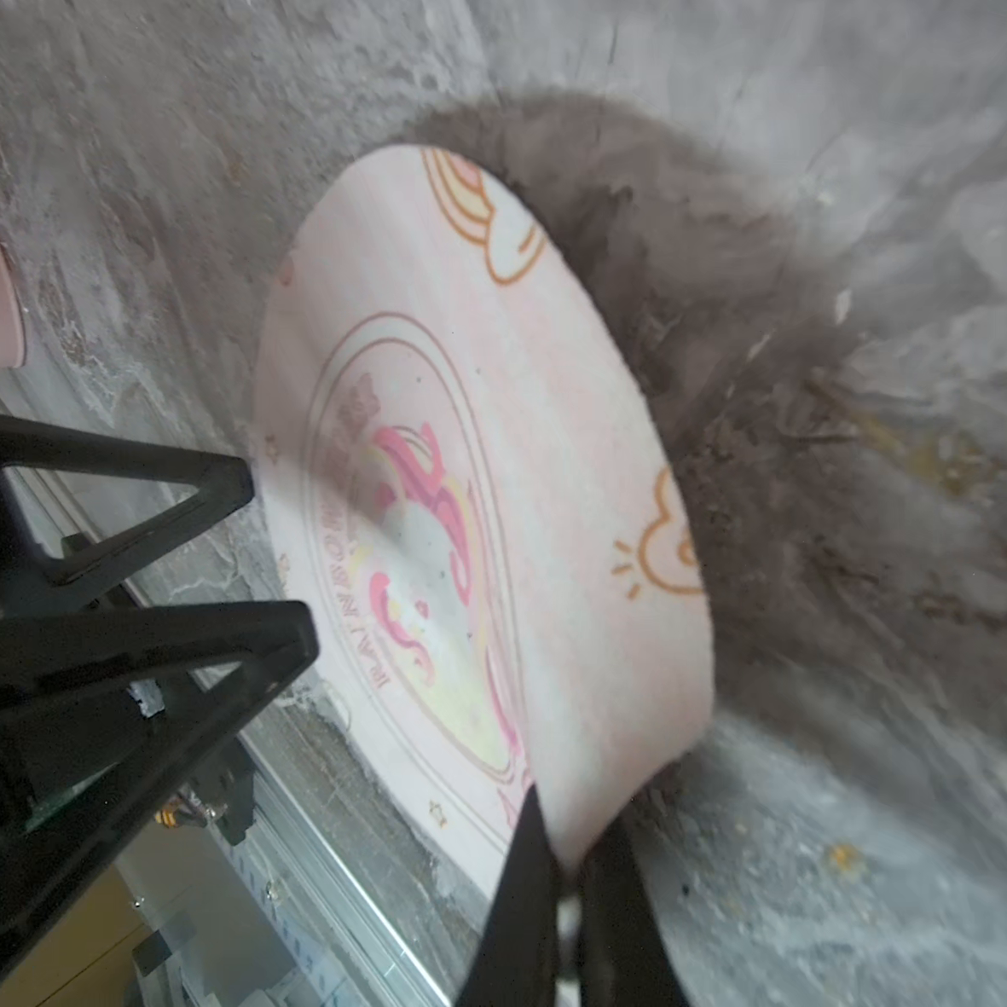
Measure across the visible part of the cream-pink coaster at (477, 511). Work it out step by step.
Physical size ≈ 12.4 cm
Edges: (343, 173), (594, 839)
Size in the image = √((594 - 343)² + (839 - 173)²) = 712 px
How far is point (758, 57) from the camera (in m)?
0.07
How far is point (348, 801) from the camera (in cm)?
22.2
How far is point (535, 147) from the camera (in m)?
0.10
